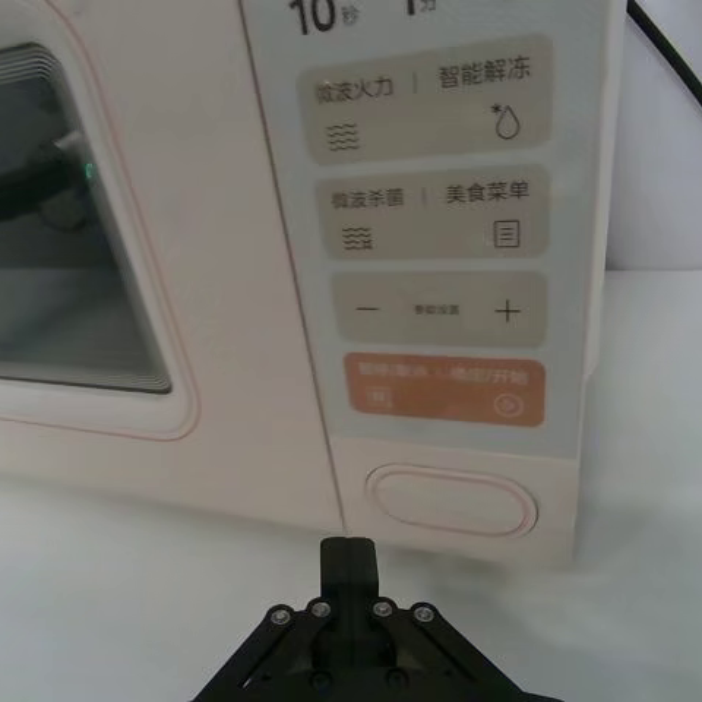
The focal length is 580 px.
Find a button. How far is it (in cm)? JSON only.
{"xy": [451, 499], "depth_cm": 19.3}
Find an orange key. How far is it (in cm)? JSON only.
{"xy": [442, 391], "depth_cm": 17.2}
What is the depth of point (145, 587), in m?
0.237
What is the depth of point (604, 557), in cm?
21.5
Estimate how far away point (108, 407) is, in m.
0.240
